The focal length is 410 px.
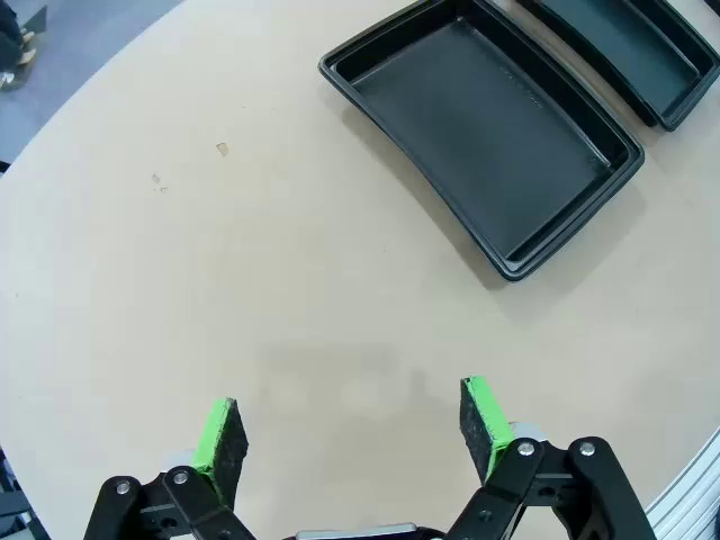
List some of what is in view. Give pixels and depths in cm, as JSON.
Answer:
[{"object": "table", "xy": [339, 282], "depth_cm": 25.5}]

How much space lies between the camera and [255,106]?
0.921 feet

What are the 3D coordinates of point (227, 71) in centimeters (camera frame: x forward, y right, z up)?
(28.9, -10.6, 16.5)

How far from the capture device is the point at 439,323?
0.246m

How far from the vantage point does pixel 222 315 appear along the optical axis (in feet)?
0.850

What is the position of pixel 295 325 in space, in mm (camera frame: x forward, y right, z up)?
(254, -40, -32)

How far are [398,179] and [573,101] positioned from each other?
0.142 metres

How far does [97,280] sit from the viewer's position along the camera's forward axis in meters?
0.272

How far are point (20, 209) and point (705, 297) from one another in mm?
604

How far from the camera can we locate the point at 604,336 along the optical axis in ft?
0.769

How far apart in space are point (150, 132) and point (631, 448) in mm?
437

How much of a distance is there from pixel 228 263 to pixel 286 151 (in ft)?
0.287

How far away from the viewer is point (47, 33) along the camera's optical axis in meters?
1.515

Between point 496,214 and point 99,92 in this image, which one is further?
point 99,92

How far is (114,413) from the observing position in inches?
10.06

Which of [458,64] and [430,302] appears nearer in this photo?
[430,302]

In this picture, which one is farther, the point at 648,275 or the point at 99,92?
the point at 99,92

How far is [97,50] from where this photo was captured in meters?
1.420
